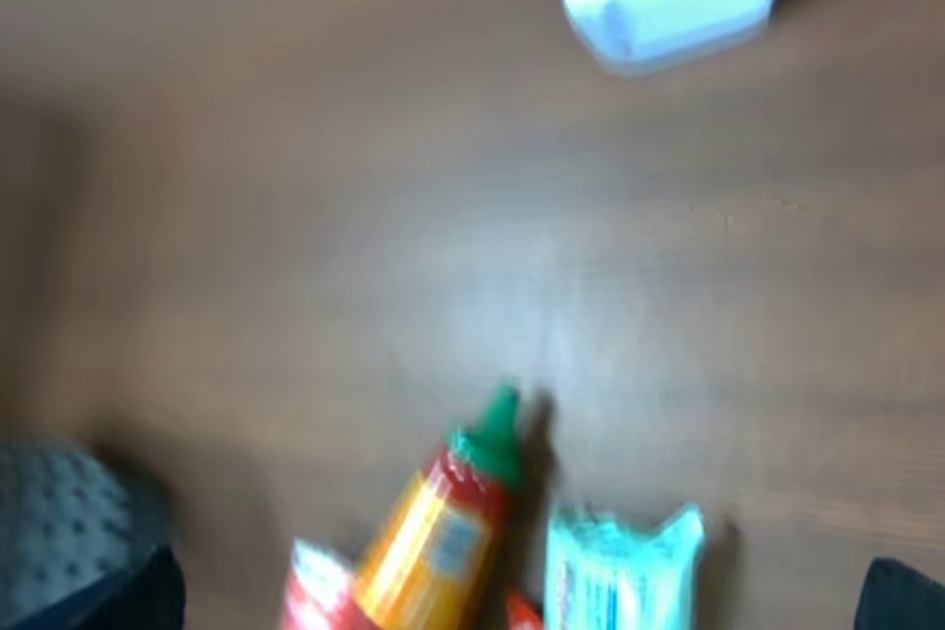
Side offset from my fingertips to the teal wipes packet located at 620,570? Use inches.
I'd say 1.7 in right.
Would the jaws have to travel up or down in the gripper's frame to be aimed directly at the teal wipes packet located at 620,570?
Move down.
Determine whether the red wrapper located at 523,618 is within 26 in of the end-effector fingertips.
Yes.
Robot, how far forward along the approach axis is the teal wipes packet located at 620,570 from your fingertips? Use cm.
The teal wipes packet located at 620,570: 16.5 cm.
